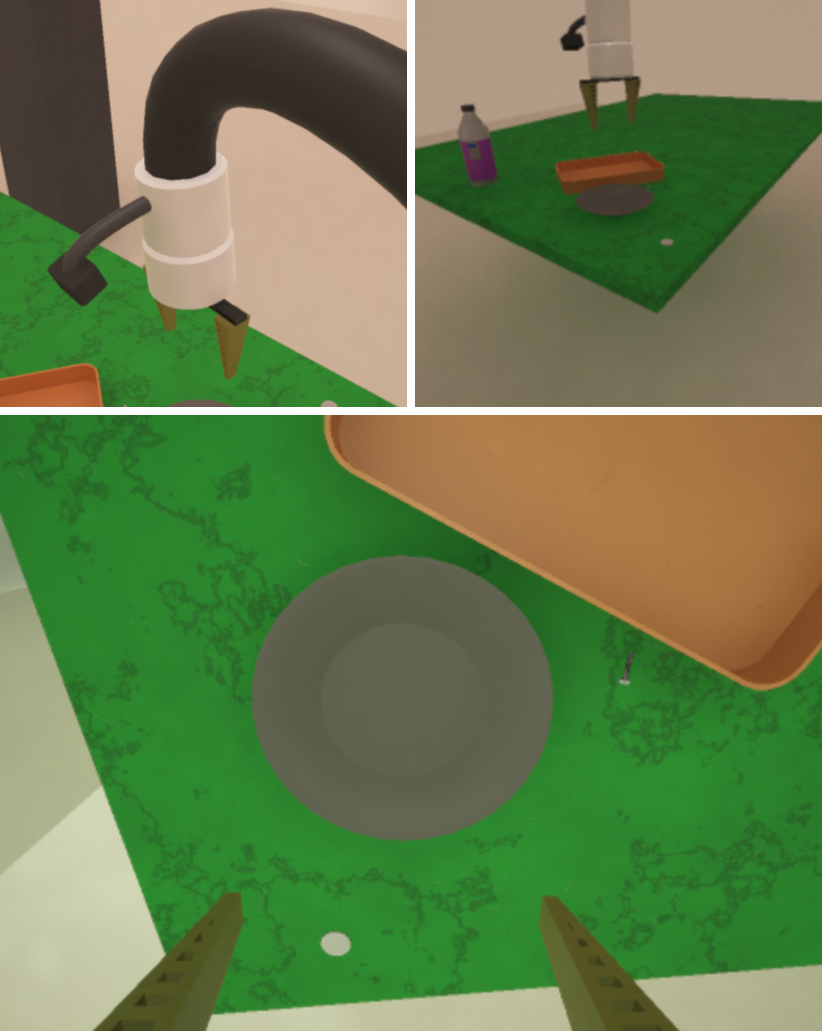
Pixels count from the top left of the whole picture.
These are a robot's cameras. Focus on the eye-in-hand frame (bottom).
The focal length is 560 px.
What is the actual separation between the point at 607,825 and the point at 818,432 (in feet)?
0.716

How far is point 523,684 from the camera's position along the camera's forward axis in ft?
0.955

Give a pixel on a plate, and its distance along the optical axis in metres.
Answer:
(401, 698), 0.304 metres

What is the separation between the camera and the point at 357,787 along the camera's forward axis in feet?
1.043

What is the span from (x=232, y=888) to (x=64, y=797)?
0.548 m

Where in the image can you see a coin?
(334, 943)

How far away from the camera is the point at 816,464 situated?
263 mm

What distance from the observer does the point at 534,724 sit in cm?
29.7

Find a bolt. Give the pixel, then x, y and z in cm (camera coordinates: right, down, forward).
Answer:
(628, 667), at (11.4, -2.8, 29.7)

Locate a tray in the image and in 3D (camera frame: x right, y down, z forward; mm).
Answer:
(674,443), at (120, -127, 260)

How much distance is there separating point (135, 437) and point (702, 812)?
0.362 metres

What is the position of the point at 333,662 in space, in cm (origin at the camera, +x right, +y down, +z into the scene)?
(-4.1, -3.2, 29.7)

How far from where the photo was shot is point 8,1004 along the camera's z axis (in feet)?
4.246

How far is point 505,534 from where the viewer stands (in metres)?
0.275

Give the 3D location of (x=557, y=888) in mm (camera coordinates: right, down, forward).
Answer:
(92, 104, 352)

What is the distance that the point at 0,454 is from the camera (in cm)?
26.6

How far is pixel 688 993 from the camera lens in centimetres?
125.3
